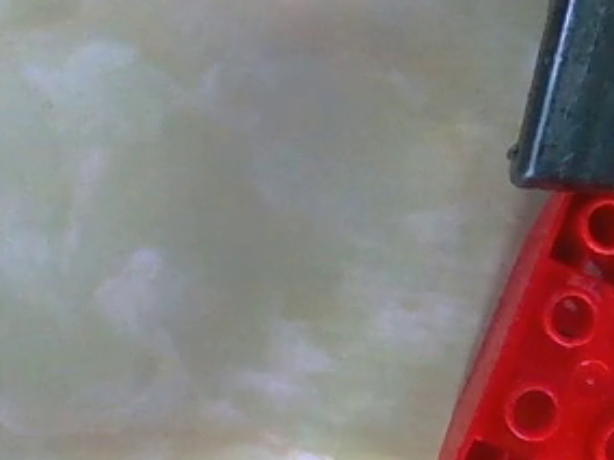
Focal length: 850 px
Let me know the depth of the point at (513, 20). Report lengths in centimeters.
15.7 cm
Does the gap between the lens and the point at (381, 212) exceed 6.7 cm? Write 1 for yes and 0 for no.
1
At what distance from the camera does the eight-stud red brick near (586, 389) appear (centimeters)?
13.2 cm
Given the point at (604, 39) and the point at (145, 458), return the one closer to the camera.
the point at (604, 39)
